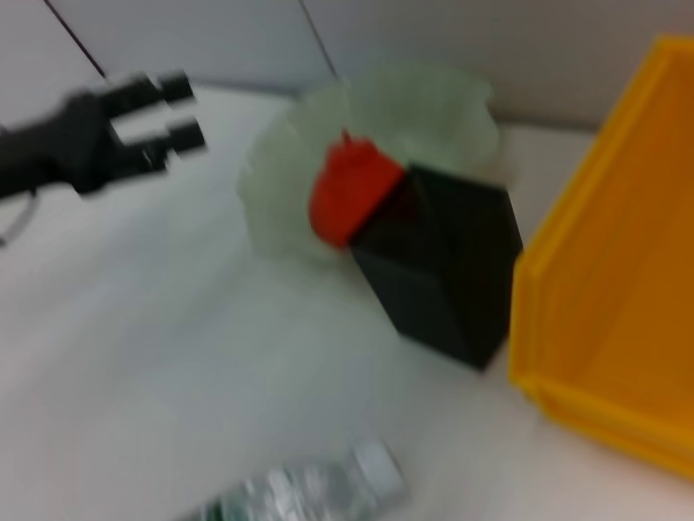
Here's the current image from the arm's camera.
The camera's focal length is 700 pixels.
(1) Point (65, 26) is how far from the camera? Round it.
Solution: about 89 cm
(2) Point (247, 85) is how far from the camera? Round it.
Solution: about 79 cm
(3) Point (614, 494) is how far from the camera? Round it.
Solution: about 38 cm
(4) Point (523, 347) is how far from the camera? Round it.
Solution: about 36 cm
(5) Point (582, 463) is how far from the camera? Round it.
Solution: about 40 cm
